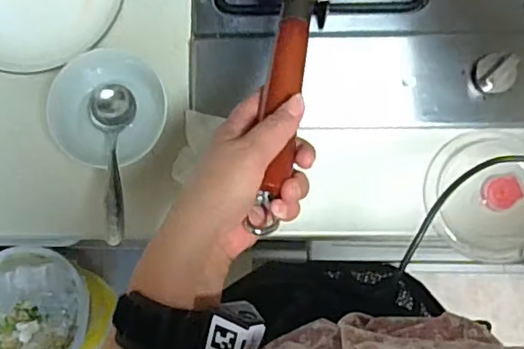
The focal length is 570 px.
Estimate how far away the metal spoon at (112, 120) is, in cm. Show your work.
Edge pixels: (101, 86), (122, 241)
True span across the line of sight ≈ 15.0 cm
Span in pixels = √((122 − 101)² + (241 − 86)²) = 156 px
Distance from the camera = focal length × true span / span in pixels = 570 × 15.0 / 156 = 54.8 cm
